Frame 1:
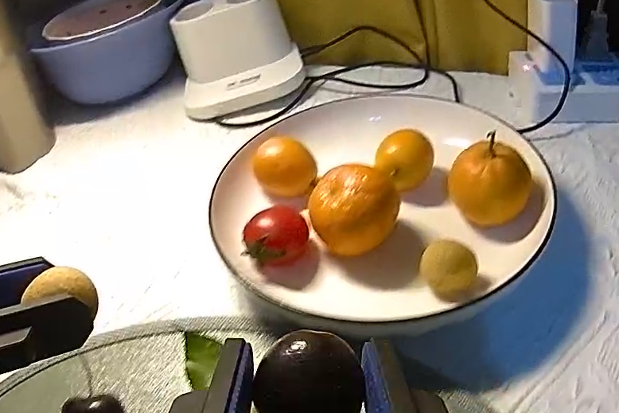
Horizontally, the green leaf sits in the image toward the left.
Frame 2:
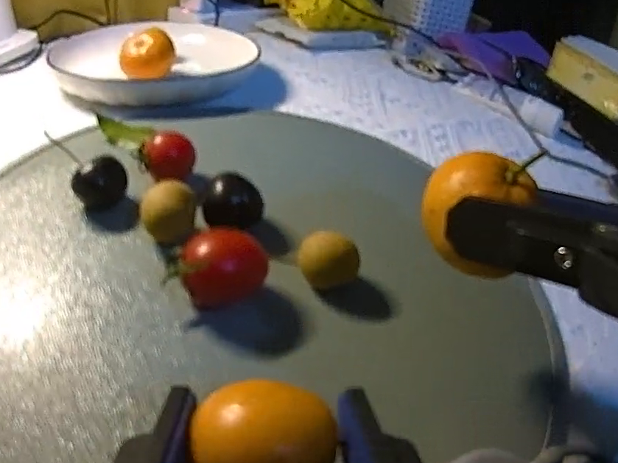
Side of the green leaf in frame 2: left.
